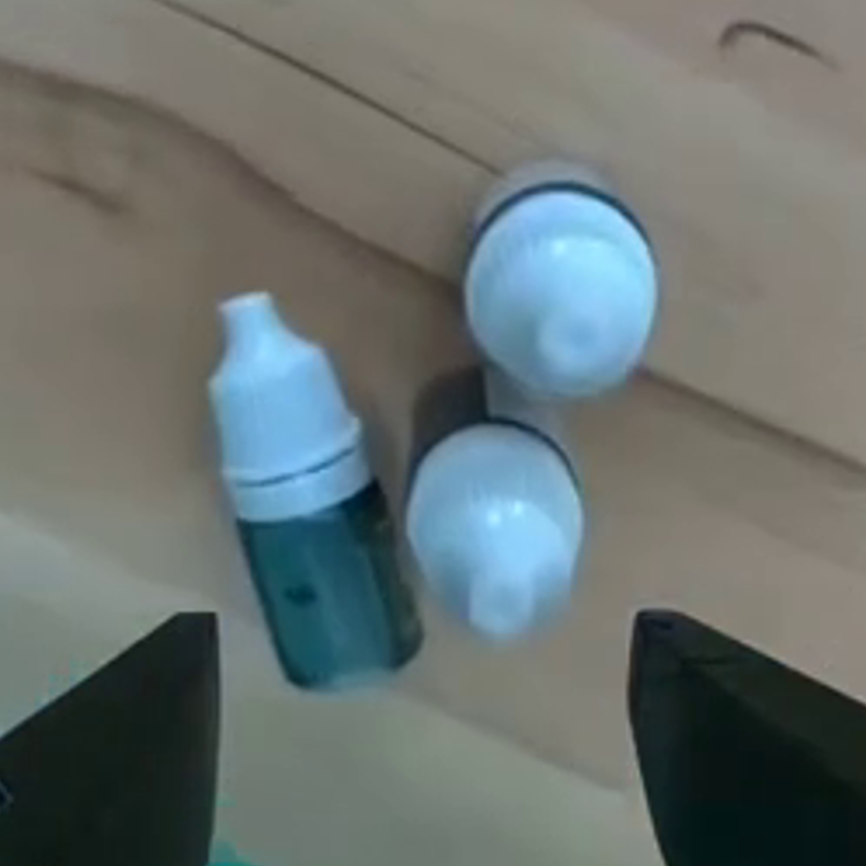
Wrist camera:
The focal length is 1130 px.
Prompt: After a horizontal flip of the picture, which one should I tell a viewer is the rightmost, the cap located at (290,433) or the tiny bottle located at (499,519)?
Response: the cap

Prompt: After releasing the cap located at (290,433), which way in the camera image should the wrist move to get to the tiny bottle located at (499,519), left or right?
Response: right

